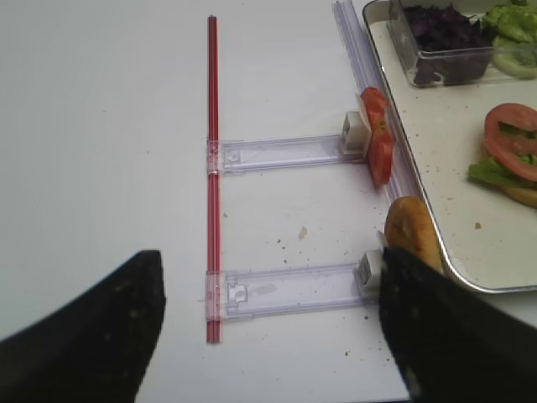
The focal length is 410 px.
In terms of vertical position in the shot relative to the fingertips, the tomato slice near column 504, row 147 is further up.
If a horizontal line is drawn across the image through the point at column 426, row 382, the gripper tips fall above it.
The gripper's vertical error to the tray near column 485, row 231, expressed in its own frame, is 10 centimetres down.
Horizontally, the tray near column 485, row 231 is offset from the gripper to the right.
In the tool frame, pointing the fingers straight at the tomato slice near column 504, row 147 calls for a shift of 21 centimetres to the right and 4 centimetres down.
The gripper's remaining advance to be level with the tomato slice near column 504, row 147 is 25 centimetres.
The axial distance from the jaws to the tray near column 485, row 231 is 21 centimetres.
